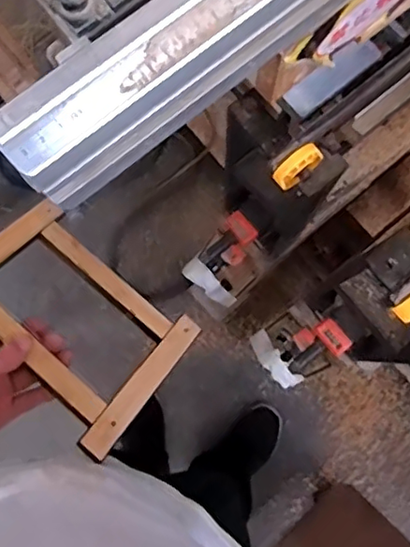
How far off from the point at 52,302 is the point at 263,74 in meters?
1.261

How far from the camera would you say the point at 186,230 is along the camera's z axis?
1546mm

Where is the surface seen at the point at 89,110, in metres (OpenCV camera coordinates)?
(-0.053, -0.076, 0.258)

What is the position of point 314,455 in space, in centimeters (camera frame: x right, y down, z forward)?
(26.5, 43.4, 148.7)

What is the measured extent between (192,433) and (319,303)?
613mm

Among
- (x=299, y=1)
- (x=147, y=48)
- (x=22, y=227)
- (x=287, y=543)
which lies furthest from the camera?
(x=287, y=543)

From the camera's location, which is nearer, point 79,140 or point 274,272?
point 79,140

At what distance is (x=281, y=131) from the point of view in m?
0.592

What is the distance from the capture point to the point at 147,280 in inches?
60.88

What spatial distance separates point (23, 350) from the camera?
0.573 metres

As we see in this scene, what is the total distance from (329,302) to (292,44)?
2.275 ft

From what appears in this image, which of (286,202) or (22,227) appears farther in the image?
(286,202)

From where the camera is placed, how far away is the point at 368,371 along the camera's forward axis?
1.535 meters

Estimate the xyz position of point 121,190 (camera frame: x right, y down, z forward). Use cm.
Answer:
(-23.0, -23.1, 156.9)

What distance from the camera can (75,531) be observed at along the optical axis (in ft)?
1.300

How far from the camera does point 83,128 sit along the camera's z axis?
0.854 feet

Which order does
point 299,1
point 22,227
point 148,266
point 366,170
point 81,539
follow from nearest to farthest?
1. point 299,1
2. point 81,539
3. point 22,227
4. point 366,170
5. point 148,266

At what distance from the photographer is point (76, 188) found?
0.310 m

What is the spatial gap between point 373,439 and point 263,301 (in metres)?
0.430

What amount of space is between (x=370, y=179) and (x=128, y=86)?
0.864 m

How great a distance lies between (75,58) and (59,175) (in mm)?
57

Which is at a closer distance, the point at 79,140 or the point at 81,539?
the point at 79,140

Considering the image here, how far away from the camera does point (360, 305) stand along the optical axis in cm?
77.6
